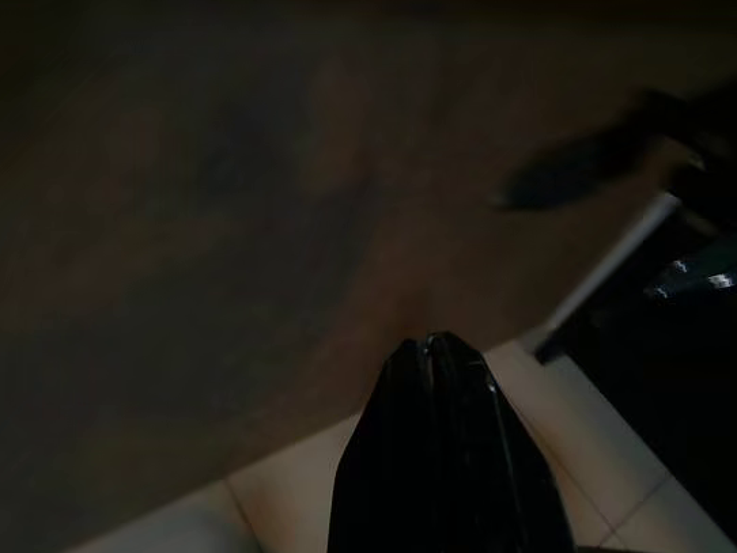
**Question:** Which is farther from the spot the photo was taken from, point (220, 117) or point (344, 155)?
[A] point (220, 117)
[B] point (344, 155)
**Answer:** [B] point (344, 155)

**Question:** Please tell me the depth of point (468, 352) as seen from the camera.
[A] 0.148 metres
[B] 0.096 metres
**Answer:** [B] 0.096 metres

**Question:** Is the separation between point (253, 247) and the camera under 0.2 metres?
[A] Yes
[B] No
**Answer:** [B] No

